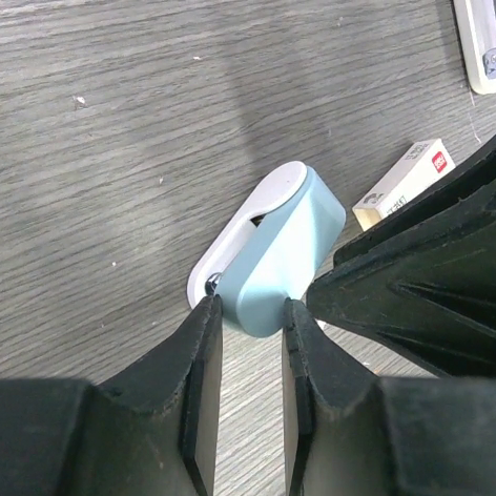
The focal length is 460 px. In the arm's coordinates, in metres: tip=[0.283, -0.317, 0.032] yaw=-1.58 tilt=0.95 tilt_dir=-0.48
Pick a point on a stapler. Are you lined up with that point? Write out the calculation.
Stapler: pixel (261, 262)
Going straight down, the gripper lands at: (248, 309)
Error right in the image ≈ 0.001 m
Error up in the image ≈ 0.016 m
Image right, in the arm's axes = (cos(yaw), sin(yaw)) = (cos(-1.58), sin(-1.58)) = (-0.009, -1.000)
Image up, in the arm's axes = (-sin(yaw), cos(yaw)) = (1.000, -0.009)
Move = error right * image right + error up * image up = 0.001 * (-0.009, -1.000) + 0.016 * (1.000, -0.009) = (0.016, -0.001) m
New position = tip + move = (0.283, -0.317) + (0.016, -0.001) = (0.299, -0.318) m
Distance to move = sqrt(0.016^2 + (-0.001)^2) = 0.016 m
Lined up (within 0.02 m)? 0.016 < 0.02, so yes
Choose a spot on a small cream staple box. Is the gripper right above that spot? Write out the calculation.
Small cream staple box: pixel (425, 163)
Going straight down, the gripper lands at: (248, 309)
Error right in the image ≈ 0.100 m
Error up in the image ≈ 0.056 m
Image right, in the arm's axes = (cos(yaw), sin(yaw)) = (cos(-1.58), sin(-1.58)) = (-0.009, -1.000)
Image up, in the arm's axes = (-sin(yaw), cos(yaw)) = (1.000, -0.009)
Move = error right * image right + error up * image up = 0.100 * (-0.009, -1.000) + 0.056 * (1.000, -0.009) = (0.055, -0.101) m
New position = tip + move = (0.283, -0.317) + (0.055, -0.101) = (0.338, -0.418) m
Distance to move = sqrt(0.055^2 + (-0.101)^2) = 0.115 m
Lined up (within 0.02 m)? 0.115 >= 0.02, so no
